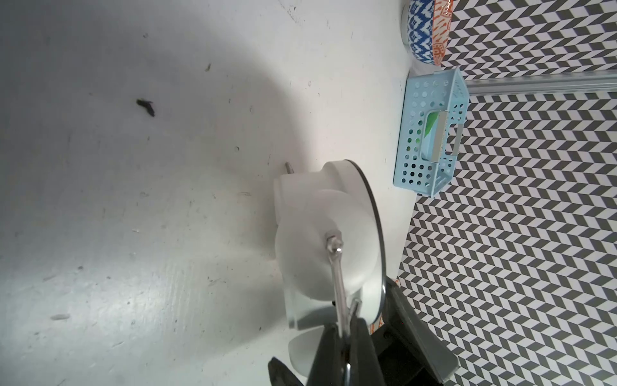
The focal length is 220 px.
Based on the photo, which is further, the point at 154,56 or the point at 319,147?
the point at 319,147

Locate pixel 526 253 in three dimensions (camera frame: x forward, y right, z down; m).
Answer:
(0.594, 0.581, 0.142)

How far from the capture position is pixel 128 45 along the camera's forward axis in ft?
0.362

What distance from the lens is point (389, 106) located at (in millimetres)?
433

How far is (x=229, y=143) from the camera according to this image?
0.167 metres

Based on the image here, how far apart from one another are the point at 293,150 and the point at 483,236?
0.688 metres

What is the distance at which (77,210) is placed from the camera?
0.347ft

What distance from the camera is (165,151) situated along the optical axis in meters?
0.132

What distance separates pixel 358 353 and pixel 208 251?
0.140 m

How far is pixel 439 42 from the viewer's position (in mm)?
371

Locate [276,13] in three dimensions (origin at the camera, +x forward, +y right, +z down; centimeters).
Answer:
(18.2, -3.3, -14.6)

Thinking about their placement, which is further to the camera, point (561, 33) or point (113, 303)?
point (561, 33)

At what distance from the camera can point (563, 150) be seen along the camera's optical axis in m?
0.556

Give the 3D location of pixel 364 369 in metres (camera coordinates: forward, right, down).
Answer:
(0.066, 0.015, 0.049)

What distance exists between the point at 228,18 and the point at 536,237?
81.7 centimetres

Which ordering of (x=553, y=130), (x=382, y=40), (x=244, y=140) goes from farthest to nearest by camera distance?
(x=553, y=130) > (x=382, y=40) > (x=244, y=140)

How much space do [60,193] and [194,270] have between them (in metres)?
0.087

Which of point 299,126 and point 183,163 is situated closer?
point 183,163

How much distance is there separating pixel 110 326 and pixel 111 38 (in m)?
0.148

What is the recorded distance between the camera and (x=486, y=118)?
0.639m

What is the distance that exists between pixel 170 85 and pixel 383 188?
0.431 m

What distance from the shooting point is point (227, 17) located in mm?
149

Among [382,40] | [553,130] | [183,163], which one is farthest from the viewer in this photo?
[553,130]
